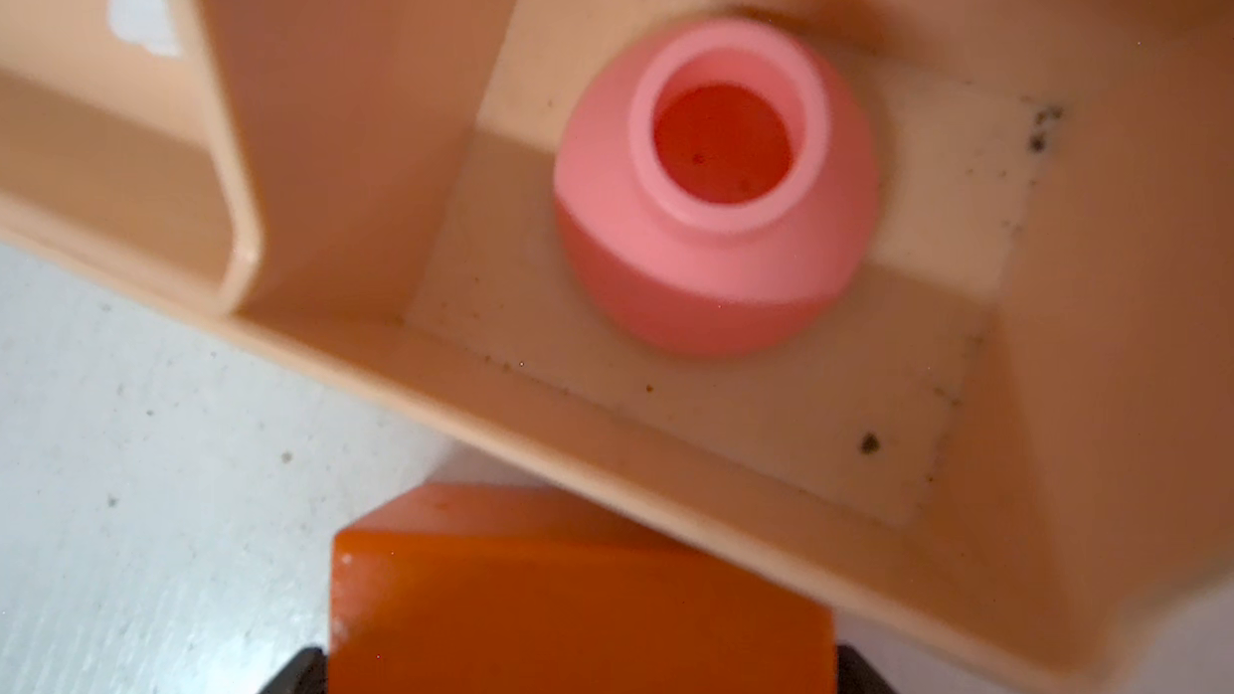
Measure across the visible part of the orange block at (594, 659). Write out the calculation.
True size ≈ 5.8 cm
Edge pixels: (330, 627), (837, 689)
Apparent size = √((837 - 330)² + (689 - 627)²) = 511 px
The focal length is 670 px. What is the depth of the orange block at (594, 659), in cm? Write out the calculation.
Distance from the camera = focal length × true size / apparent size = 670 × 5.8 / 511 = 7.6 cm
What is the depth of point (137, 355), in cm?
12.2
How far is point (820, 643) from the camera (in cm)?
7.4
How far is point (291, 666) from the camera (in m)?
0.09
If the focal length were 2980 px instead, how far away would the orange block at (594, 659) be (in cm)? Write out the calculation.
Distance from the camera = focal length × true size / apparent size = 2980 × 5.8 / 511 = 33.8 cm
